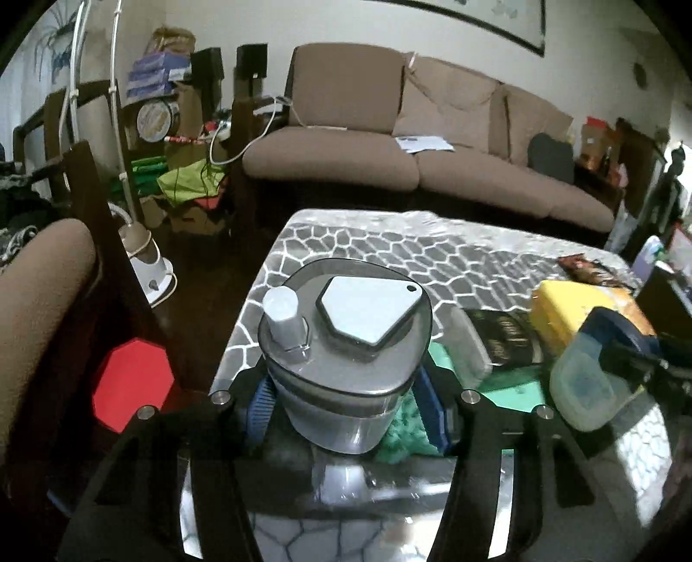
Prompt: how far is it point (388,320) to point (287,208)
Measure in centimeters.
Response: 93.1 cm

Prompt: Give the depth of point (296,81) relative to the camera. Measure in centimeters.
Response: 109.3 cm

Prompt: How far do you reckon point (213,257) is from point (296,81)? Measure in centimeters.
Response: 98.6 cm

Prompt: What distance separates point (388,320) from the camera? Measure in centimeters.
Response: 7.6 cm

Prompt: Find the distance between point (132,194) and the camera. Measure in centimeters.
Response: 72.8 cm

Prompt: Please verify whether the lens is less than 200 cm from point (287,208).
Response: Yes

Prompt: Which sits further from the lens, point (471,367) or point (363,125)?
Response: Point (363,125)

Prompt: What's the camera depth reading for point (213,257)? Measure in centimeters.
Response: 96.4 cm

